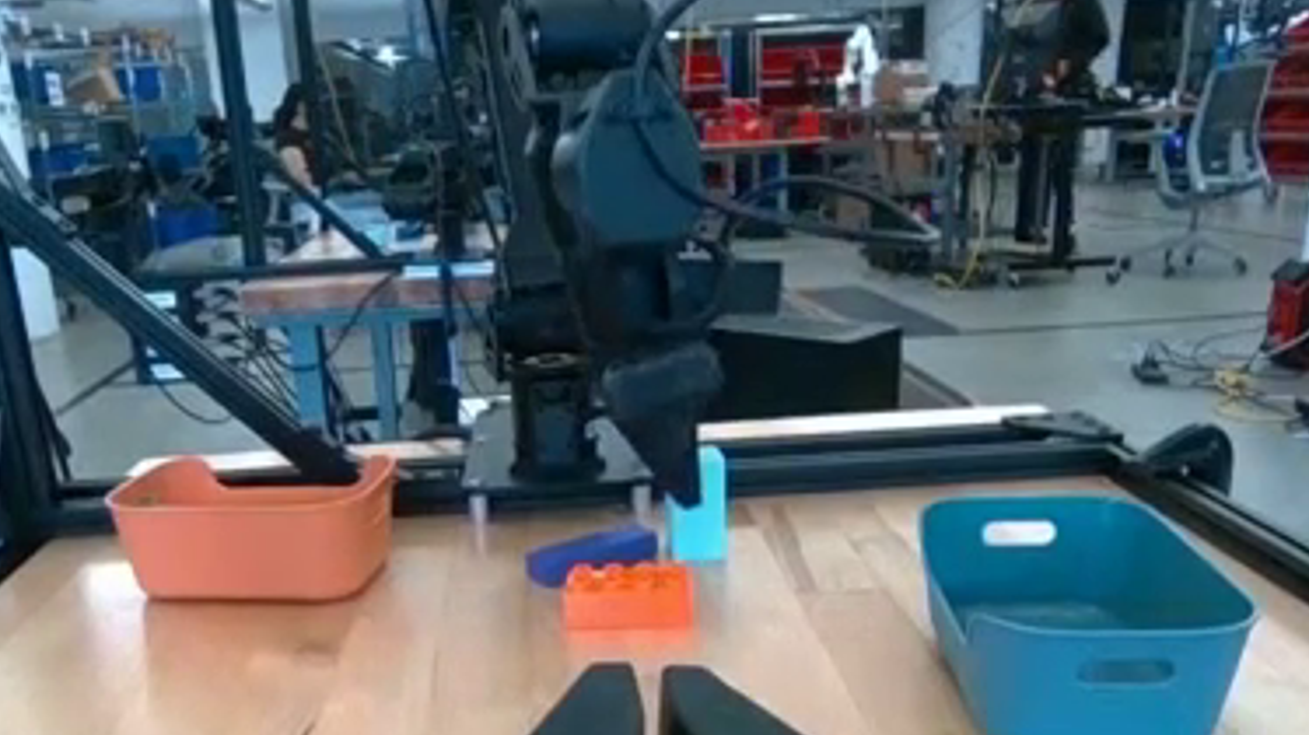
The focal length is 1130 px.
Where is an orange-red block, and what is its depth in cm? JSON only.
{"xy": [621, 596], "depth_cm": 57.2}
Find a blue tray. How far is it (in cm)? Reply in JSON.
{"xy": [1111, 670], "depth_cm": 41.2}
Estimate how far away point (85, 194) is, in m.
1.90
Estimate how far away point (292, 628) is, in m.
0.60
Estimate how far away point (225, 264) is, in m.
2.07
